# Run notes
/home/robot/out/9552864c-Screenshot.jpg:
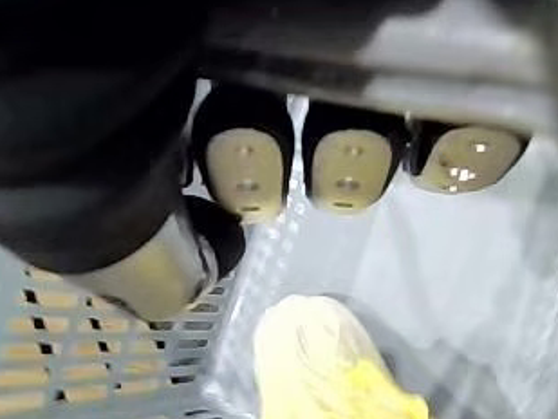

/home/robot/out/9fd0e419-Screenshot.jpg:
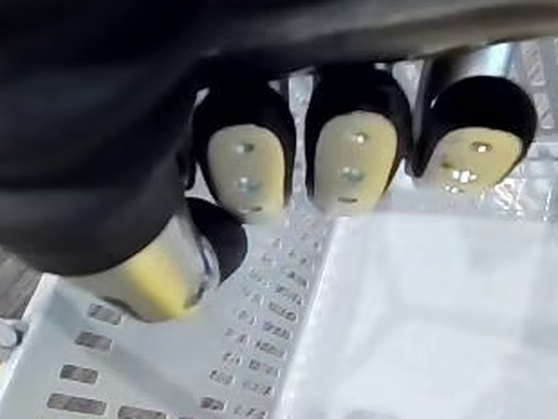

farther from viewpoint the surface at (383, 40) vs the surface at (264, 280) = the surface at (264, 280)
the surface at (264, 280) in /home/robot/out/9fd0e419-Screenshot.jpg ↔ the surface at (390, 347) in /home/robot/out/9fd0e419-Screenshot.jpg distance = 3.6 in
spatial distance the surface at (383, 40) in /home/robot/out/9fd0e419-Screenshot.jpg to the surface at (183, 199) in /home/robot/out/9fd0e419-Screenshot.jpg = 1.6 in
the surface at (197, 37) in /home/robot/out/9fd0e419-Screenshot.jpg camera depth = 2.5 in
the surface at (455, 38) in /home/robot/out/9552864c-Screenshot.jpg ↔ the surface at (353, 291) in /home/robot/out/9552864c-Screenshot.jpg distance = 11.5 in
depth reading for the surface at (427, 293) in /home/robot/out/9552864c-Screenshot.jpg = 12.8 in
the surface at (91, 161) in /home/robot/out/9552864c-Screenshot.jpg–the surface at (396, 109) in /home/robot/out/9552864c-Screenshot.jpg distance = 1.6 in
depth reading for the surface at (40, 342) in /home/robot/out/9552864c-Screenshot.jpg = 11.3 in
